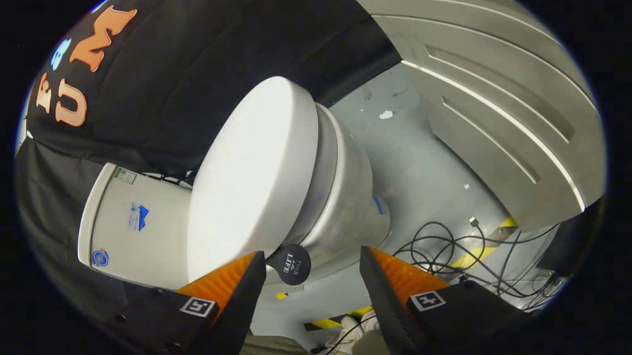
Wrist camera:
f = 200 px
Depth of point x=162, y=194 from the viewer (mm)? Approx. 485mm.
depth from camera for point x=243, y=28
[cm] Approx. 54.8cm.
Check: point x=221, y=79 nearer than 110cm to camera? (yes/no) Yes.
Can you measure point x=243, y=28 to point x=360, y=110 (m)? Approx. 0.650m.
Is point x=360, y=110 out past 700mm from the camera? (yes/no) Yes.
